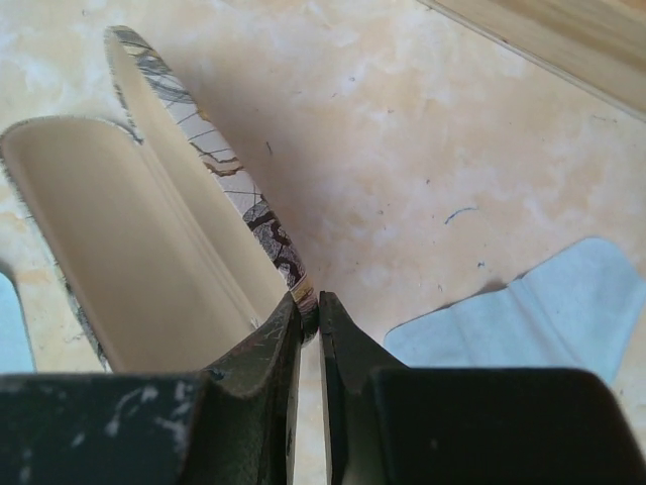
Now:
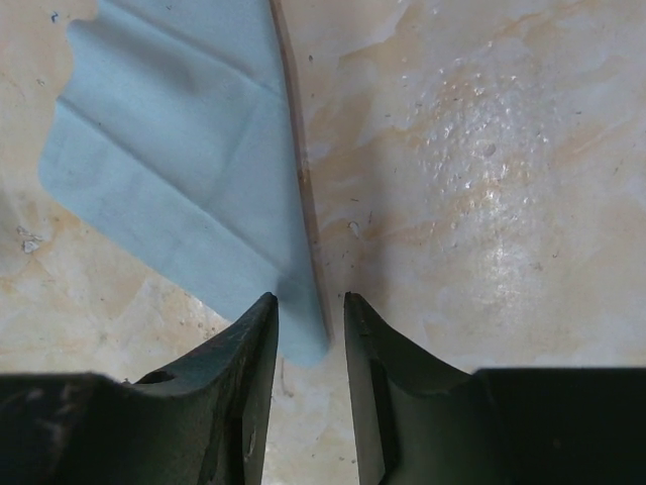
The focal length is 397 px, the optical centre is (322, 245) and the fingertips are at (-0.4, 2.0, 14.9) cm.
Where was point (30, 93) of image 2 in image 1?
[426, 288]
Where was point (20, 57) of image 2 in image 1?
[439, 266]
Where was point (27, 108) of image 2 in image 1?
[416, 294]
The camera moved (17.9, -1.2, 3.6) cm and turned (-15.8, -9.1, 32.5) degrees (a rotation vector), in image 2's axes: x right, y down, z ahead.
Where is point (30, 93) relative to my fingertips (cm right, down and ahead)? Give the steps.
Match in image 1: (426, 288)
Lens distortion: small
Corrected for the turn = (426, 288) rotated by (15.8, 9.1, -32.5) degrees = (474, 95)
Shift in x = 474 - 30 = 444 px
Pixels from centre = 474 - 322 = 152 px
Depth = (focal length · move right - pixels from centre · move ahead) / shift = (397 · 17.9 - 152 · 3.6) / 444 = (7106.3 - 547.2) / 444 = 6559.1 / 444 = 14.8 cm
Right of the camera ≈ -11.1 cm
Down from the camera ≈ -5.8 cm
From the fingertips = (right, down, depth) - fingertips = (-11.1, -5.8, 14.8) - (-0.4, 2.0, 14.9) = (-10.7, -7.8, -0.1) cm
Would closing now pinch that exact spot? no
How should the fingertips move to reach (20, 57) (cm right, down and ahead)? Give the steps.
Match in image 1: (439, 266)
Lens distortion: small
Corrected for the turn = (439, 266) rotated by (15.8, 9.1, -32.5) degrees = (476, 65)
Shift in x = 476 - 20 = 456 px
Pixels from centre = 476 - 322 = 154 px
Depth = (focal length · move right - pixels from centre · move ahead) / shift = (397 · 17.9 - 154 · 3.6) / 456 = (7106.3 - 554.4) / 456 = 6551.9 / 456 = 14.4 cm
Right of the camera ≈ -11.1 cm
Down from the camera ≈ -6.9 cm
From the fingertips = (right, down, depth) - fingertips = (-11.1, -6.9, 14.4) - (-0.4, 2.0, 14.9) = (-10.7, -8.9, -0.5) cm
Would closing now pinch that exact spot? no
